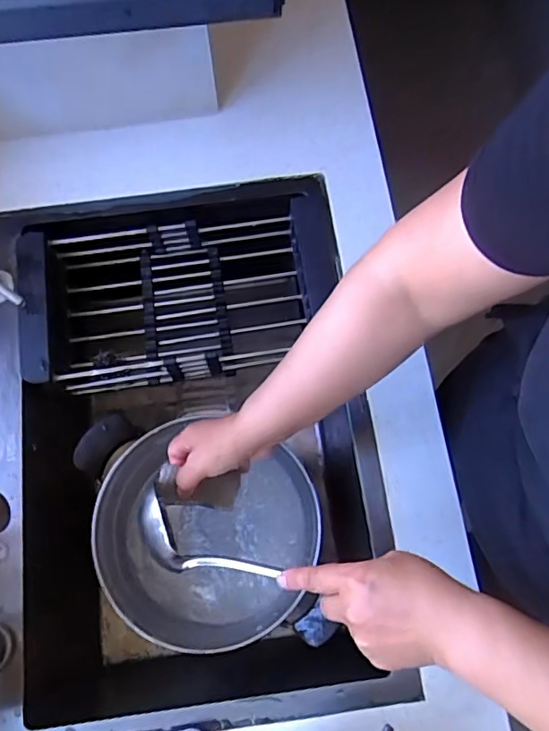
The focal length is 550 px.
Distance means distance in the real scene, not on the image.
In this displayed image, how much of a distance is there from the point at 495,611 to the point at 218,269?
1.716 ft

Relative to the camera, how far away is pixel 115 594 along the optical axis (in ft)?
2.01

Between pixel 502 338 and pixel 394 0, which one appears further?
pixel 394 0

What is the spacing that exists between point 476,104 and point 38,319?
1504 mm

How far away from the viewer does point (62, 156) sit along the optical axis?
69.3 centimetres

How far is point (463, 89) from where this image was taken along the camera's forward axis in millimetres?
1633

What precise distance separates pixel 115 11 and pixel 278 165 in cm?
25.4

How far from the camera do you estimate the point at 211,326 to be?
28.42 inches

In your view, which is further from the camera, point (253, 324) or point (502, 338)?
point (253, 324)

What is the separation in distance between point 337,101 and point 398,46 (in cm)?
96.6

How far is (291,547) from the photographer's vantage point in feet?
2.22

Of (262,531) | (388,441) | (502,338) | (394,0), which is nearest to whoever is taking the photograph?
(502,338)

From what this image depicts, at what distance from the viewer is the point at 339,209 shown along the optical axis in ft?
2.31

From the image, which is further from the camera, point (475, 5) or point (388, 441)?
point (475, 5)

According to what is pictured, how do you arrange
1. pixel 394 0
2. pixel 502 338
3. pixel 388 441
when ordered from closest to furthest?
pixel 502 338 < pixel 388 441 < pixel 394 0

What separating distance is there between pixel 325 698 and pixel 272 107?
2.263ft

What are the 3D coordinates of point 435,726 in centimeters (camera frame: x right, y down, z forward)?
(14.8, 33.0, 50.1)

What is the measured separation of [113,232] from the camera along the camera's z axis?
2.251 ft

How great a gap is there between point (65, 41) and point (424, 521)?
23.10 inches

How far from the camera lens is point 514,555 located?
0.44 metres

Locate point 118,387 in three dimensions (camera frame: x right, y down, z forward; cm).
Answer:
(-19.5, 2.8, 69.1)

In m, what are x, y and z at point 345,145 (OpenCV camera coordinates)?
(0.090, -0.280, 0.708)

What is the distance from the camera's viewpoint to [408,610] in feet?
1.28
